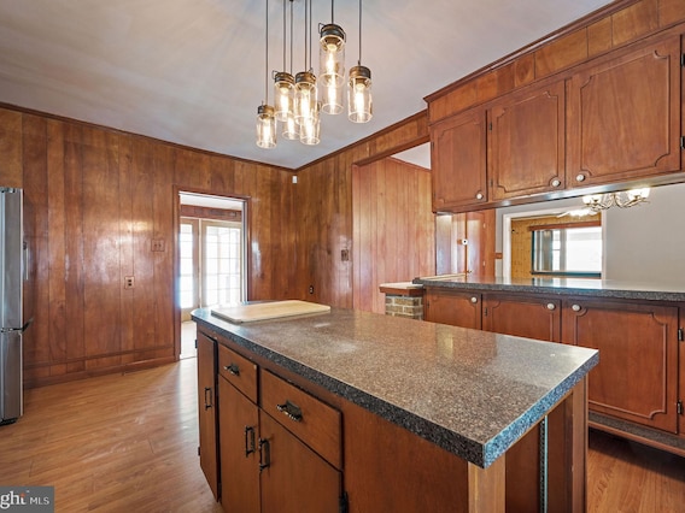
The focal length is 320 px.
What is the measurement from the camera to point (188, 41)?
6.75ft

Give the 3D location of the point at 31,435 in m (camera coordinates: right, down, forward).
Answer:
(-2.07, 1.20, 2.22)

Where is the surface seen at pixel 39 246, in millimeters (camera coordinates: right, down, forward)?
(-2799, -94, 3069)

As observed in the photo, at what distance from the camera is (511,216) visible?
546 cm

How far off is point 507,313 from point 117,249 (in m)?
3.74

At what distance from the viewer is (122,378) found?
326 centimetres

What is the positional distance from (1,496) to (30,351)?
186 cm

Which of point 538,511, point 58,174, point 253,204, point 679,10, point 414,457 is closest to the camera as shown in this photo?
point 414,457

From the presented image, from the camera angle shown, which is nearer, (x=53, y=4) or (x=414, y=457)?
(x=414, y=457)

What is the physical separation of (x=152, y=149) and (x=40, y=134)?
2.91 feet

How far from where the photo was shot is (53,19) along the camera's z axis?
191 centimetres

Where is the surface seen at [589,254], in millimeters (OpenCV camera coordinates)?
(5602, -38, 6919)

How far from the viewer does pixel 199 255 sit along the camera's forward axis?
21.8ft

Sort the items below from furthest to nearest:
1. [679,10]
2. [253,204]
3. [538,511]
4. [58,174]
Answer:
[253,204], [58,174], [679,10], [538,511]

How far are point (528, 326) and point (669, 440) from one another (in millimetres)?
795

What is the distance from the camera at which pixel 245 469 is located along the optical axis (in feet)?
3.87

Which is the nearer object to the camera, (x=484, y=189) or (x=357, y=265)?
(x=484, y=189)

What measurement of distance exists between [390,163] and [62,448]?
410 cm

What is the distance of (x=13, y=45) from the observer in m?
2.14

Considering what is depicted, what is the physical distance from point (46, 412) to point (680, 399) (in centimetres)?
411

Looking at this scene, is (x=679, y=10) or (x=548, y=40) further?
(x=548, y=40)

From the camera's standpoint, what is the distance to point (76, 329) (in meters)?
3.24

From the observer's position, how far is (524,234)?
307 inches
